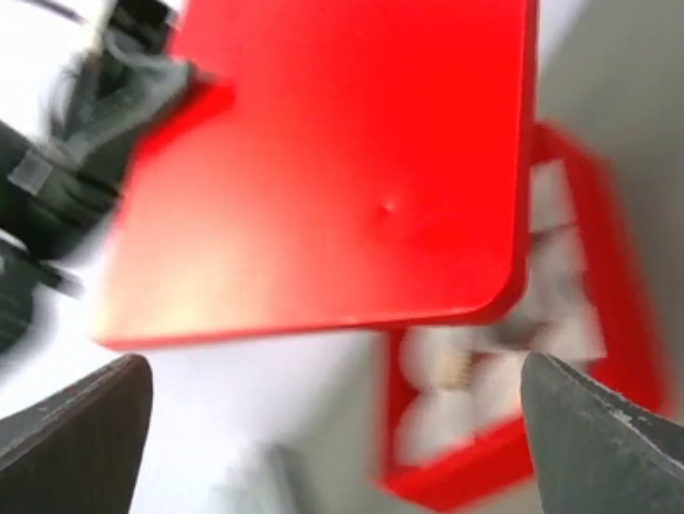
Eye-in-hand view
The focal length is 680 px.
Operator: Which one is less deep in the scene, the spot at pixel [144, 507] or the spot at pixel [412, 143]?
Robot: The spot at pixel [412, 143]
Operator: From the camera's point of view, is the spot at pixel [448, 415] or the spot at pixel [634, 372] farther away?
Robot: The spot at pixel [448, 415]
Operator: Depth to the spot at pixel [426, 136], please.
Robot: ~21.6 centimeters
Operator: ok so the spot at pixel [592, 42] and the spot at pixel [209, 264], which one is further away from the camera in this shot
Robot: The spot at pixel [592, 42]
